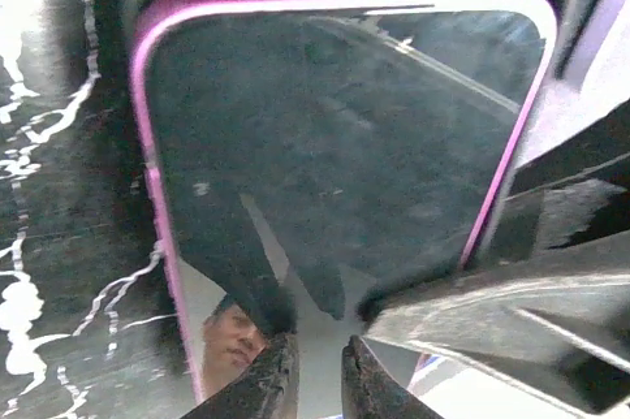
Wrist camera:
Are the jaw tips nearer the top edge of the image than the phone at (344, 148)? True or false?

false

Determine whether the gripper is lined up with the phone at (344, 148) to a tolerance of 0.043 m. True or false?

false

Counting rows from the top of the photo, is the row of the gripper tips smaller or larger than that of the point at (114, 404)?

smaller

